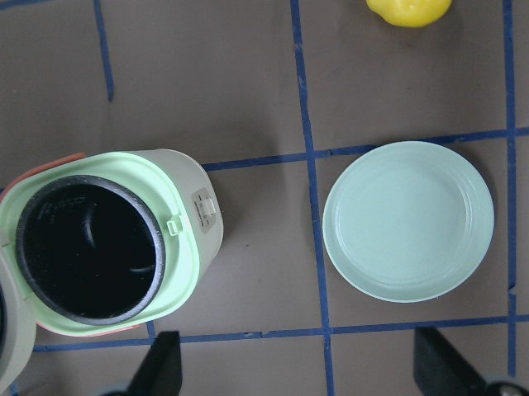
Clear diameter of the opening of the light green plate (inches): 7 in
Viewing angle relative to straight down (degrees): 11°
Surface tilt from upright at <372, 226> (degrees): 87°
